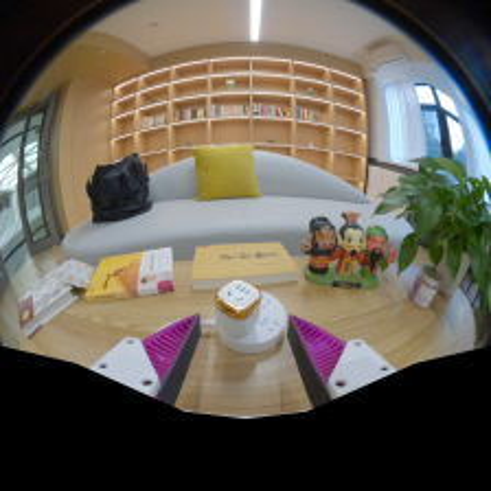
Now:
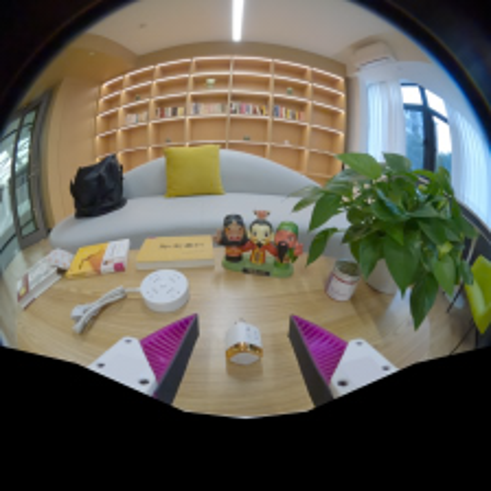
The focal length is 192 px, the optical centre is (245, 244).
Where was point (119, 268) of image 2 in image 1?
[166, 288]
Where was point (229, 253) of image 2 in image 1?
[315, 263]
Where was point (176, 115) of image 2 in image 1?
[196, 117]
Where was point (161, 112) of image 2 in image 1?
[179, 115]
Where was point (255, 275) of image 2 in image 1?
[345, 288]
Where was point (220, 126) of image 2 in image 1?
[243, 128]
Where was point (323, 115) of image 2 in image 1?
[344, 116]
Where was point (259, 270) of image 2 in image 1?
[350, 282]
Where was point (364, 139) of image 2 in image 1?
[386, 140]
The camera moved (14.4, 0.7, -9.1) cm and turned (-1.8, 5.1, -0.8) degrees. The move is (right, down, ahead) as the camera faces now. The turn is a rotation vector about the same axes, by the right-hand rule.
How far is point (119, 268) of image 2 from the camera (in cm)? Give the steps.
In image 1: (166, 288)
Lens distortion: too large to triangulate
Depth ≈ 40.6 cm
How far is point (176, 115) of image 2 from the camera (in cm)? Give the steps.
In image 1: (196, 117)
Lens distortion: too large to triangulate
Depth ≈ 210.6 cm
